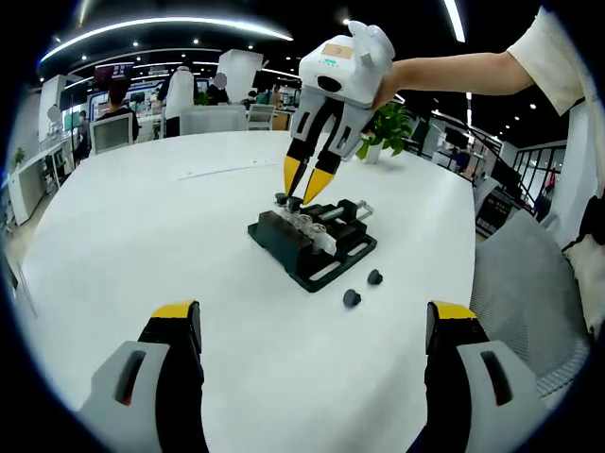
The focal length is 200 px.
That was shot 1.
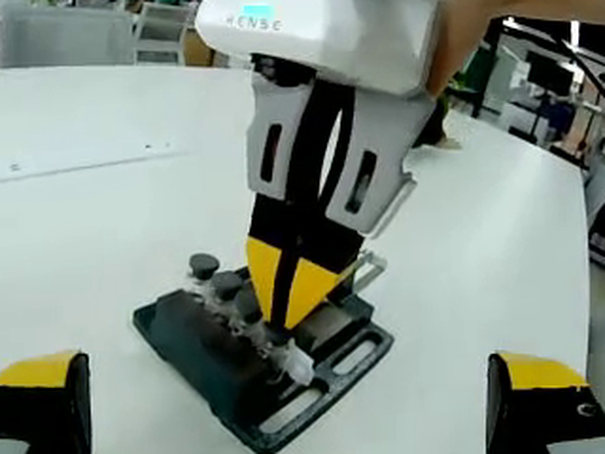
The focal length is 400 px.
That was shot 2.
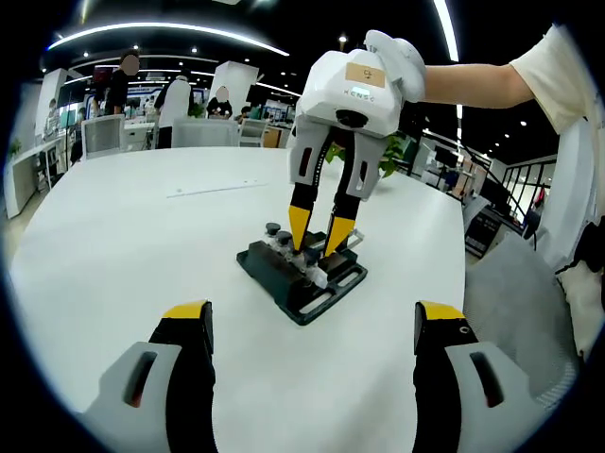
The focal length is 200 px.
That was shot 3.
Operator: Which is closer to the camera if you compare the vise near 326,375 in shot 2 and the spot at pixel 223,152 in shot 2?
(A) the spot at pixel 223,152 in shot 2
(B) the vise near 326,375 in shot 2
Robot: B
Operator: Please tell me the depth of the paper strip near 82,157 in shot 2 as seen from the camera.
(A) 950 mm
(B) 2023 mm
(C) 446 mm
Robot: C
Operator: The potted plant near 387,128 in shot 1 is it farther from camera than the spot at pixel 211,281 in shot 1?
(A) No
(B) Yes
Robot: B
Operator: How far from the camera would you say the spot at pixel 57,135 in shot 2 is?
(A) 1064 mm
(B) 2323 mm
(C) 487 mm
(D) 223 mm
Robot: C
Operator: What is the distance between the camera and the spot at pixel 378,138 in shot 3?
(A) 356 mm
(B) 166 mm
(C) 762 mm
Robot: B
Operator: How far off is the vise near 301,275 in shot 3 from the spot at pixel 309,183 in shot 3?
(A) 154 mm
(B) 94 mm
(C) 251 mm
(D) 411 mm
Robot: B
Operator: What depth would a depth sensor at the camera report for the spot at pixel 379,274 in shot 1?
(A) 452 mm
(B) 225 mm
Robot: B
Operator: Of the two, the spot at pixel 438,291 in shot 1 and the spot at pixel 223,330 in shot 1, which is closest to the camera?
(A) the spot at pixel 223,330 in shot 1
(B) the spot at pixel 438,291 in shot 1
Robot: A
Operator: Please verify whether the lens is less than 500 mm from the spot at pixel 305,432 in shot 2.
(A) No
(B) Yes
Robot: B
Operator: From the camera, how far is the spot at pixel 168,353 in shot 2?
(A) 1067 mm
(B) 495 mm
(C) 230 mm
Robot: C
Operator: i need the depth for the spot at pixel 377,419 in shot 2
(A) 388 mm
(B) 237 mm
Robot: B
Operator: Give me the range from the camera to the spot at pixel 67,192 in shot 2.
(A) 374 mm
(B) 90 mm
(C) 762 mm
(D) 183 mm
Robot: A
